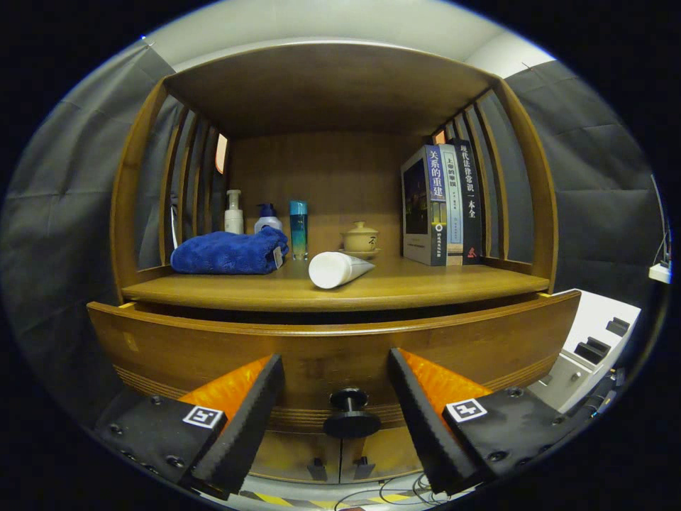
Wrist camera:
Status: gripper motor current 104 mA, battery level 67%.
camera distance: the brown wooden drawer located at x=171, y=347 less than the surface at x=496, y=300? (yes/no)
Answer:
yes
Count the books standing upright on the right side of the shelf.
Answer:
Three books
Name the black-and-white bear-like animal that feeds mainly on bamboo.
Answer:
Giant panda
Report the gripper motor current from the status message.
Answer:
104 mA
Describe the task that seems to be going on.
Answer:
The gripper seems to be opening or closing the drawer by its dark round knob.
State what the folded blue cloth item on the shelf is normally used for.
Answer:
Drying things
